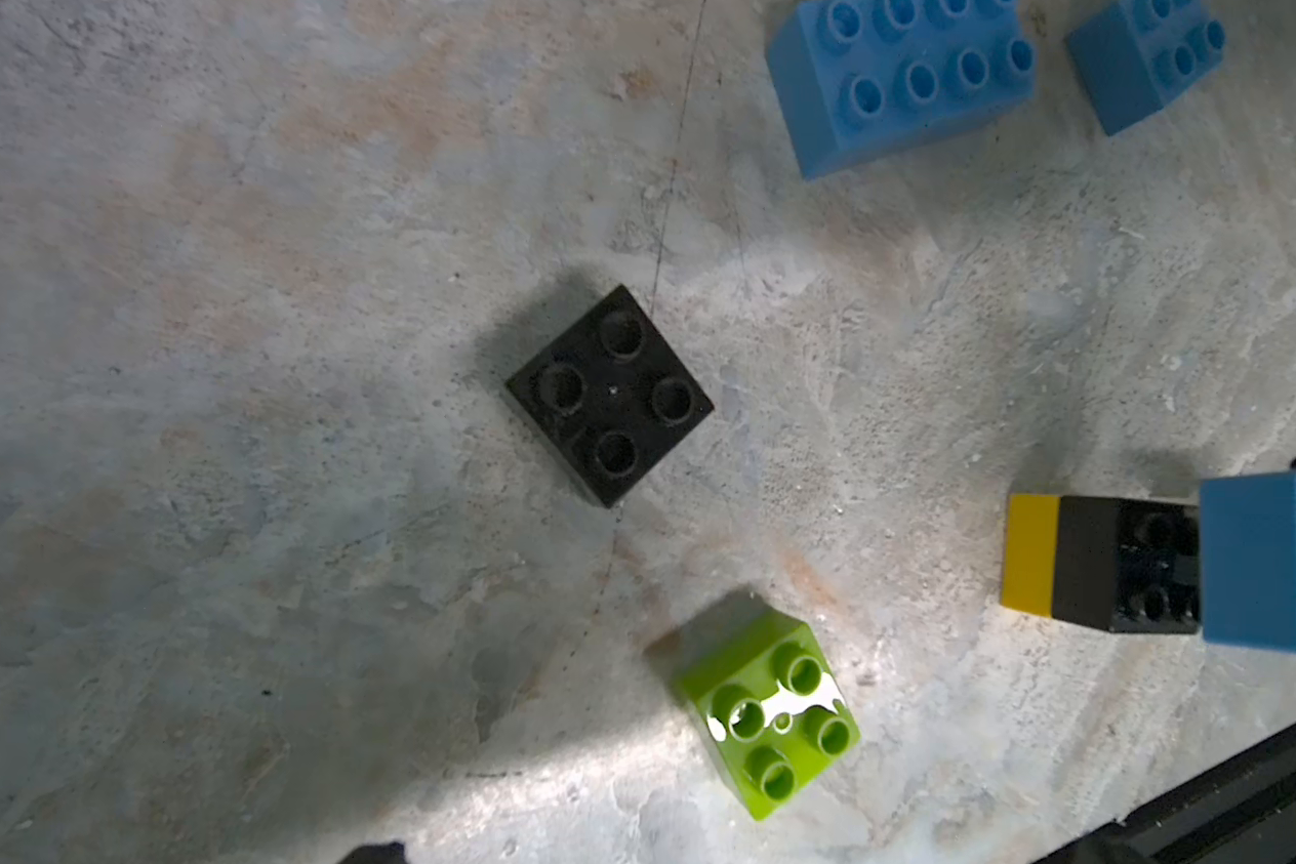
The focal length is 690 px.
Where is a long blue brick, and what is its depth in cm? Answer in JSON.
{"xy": [896, 65], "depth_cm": 16.7}
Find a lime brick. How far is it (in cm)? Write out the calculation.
Position in the image: (766, 700)
Edge pixels: (714, 745), (832, 676)
Span in pixels = √((832 − 714)² + (745 − 676)²) = 137 px
Physical span ≈ 3.0 cm
Depth = focal length × physical span / span in pixels = 690 × 3.0 / 137 = 15.1 cm
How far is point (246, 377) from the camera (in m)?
0.14
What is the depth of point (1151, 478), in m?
0.23
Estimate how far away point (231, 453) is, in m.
0.14
